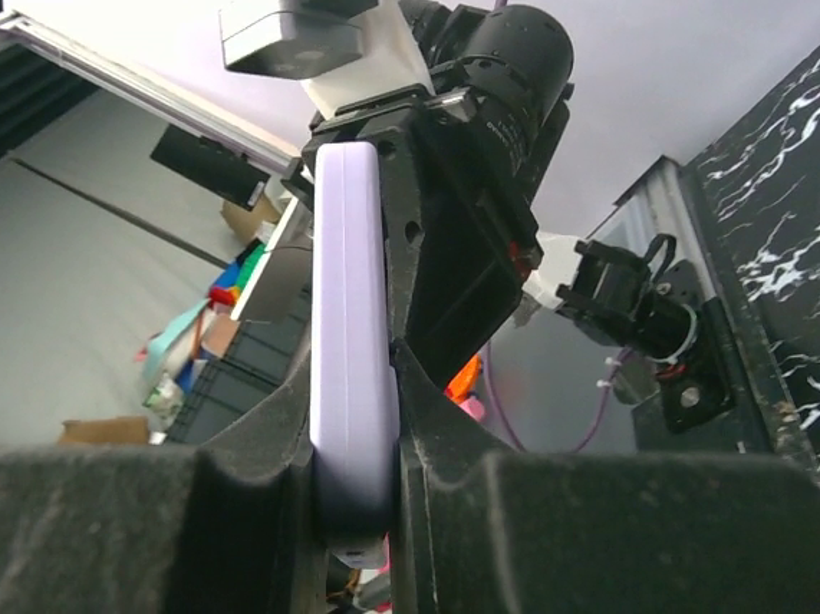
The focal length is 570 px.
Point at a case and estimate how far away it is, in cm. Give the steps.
Pixel: (349, 356)
Opposite edges: (312, 342), (388, 342)
Size in the image = 388 − 312 = 76 px
Physical size ≈ 1.2 cm
Distance from the camera = focal length × physical size / size in the image = 570 × 1.2 / 76 = 9.0 cm
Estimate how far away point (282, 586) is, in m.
0.063
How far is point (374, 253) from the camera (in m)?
0.094
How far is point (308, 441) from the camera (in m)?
0.082
